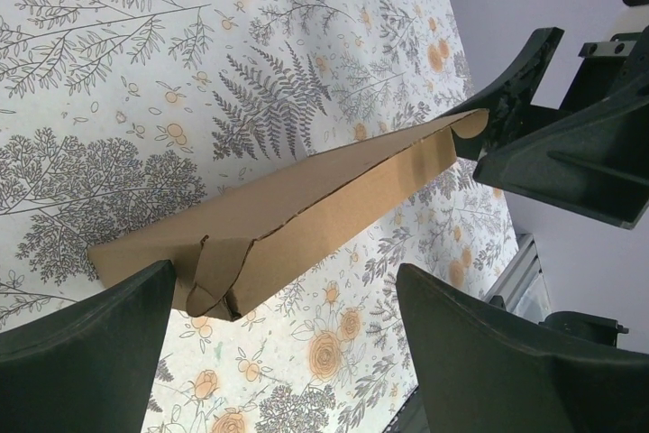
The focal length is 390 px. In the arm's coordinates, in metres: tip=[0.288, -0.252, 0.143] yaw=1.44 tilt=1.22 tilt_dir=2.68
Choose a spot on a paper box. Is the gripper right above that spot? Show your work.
Paper box: pixel (244, 241)
Going straight down, the gripper lands at: (287, 269)
Gap right in the picture ≈ -0.022 m
Gap up in the picture ≈ 0.007 m
Picture right, in the arm's axes = (cos(yaw), sin(yaw)) = (cos(1.44), sin(1.44)) = (0.130, 0.991)
Picture up, in the arm's axes = (-sin(yaw), cos(yaw)) = (-0.991, 0.130)
Move = gap right × picture right + gap up × picture up = -0.022 × (0.130, 0.991) + 0.007 × (-0.991, 0.130) = (-0.010, -0.021) m
Goal = tip + move = (0.288, -0.252) + (-0.010, -0.021) = (0.278, -0.273) m
Length of the move = √((-0.010)² + (-0.021)²) = 0.023 m
Lined up (within 0.02 m)? 0.023 ≥ 0.02, so no
